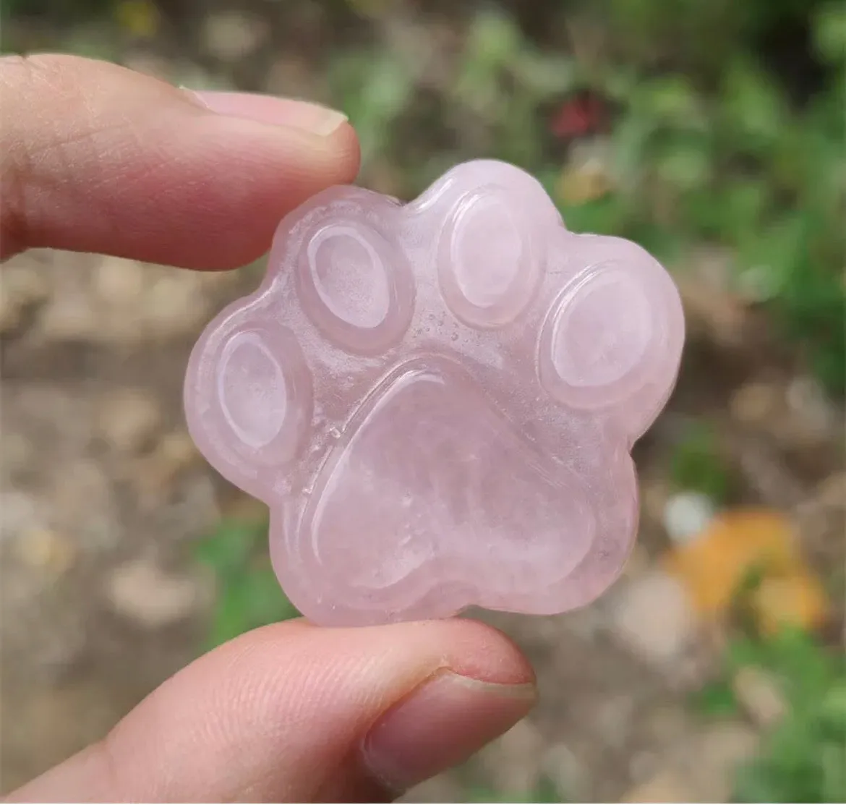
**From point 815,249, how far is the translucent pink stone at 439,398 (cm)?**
Approx. 7.1cm

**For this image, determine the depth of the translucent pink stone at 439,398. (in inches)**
Approx. 4.5in

